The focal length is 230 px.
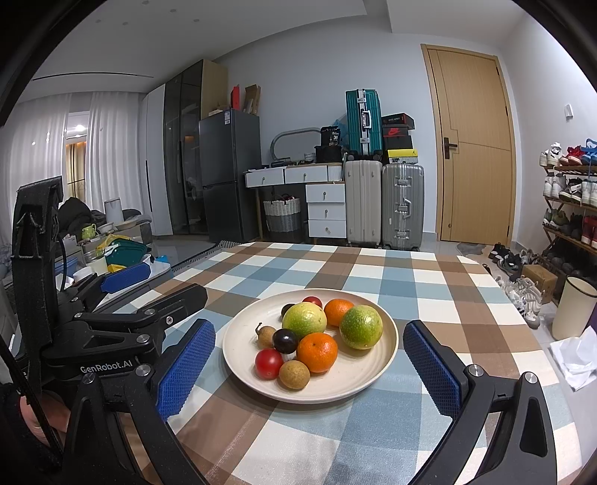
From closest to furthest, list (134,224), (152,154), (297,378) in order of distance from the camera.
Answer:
(297,378) → (134,224) → (152,154)

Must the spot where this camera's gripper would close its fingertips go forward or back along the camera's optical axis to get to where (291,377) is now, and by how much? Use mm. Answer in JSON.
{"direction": "forward", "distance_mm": 60}

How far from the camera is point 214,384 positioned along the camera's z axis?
20.1 centimetres

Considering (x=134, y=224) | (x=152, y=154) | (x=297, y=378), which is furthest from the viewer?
(x=152, y=154)

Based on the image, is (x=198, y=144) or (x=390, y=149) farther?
(x=198, y=144)

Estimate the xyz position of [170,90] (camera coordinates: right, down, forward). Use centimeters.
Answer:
(-212.9, -256.9, 229.2)

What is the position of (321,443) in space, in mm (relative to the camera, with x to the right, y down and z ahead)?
(10, 151, 142)

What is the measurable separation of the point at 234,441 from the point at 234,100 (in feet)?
10.61

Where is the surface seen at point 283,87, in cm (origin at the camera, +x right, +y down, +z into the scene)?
(-32.3, -215.1, 227.5)

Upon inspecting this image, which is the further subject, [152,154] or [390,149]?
[152,154]

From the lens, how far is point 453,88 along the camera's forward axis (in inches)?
65.19

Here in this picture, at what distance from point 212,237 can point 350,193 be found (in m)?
1.79

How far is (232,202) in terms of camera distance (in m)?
2.40

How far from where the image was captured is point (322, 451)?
0.439 ft

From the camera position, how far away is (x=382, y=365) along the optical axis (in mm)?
209

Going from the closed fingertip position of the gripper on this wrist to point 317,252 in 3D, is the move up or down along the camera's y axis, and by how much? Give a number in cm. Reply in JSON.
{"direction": "up", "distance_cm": 5.3}

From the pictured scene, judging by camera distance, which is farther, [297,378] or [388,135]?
[388,135]

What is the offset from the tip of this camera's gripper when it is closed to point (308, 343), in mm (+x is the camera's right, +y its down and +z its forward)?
(-3, 47, 88)

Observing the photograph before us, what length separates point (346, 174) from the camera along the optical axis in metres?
1.90

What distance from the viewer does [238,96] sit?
2331 millimetres

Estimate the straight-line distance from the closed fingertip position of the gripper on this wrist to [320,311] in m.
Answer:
0.13

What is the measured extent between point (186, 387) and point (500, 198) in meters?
3.04

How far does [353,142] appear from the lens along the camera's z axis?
183.6cm

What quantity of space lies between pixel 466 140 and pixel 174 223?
418.8cm

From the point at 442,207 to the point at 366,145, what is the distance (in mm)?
1168

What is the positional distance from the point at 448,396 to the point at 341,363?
180mm

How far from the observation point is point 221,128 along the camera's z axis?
2.14 meters
